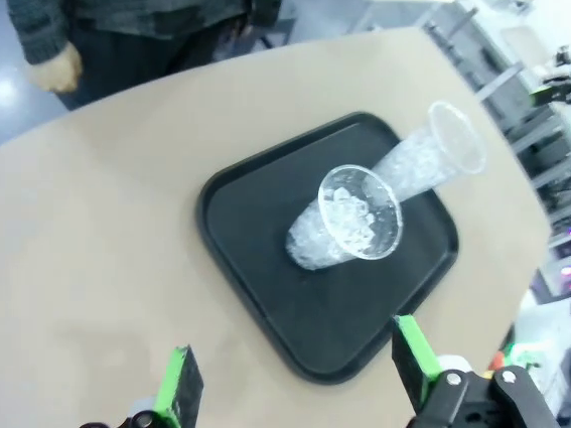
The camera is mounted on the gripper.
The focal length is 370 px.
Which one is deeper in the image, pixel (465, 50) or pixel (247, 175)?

Pixel (465, 50).

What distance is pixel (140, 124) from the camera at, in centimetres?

Roughly 38.7 centimetres.

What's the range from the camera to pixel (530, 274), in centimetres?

Roughly 61.3 centimetres.

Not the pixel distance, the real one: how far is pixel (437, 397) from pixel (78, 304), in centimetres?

Roughly 31.8 centimetres.

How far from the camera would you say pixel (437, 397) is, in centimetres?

Roughly 8.0 centimetres.

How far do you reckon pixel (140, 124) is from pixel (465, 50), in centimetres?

Roughly 343.2 centimetres.

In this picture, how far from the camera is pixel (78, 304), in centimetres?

Roughly 29.4 centimetres.

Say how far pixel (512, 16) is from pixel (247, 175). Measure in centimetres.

Roughly 253.5 centimetres.

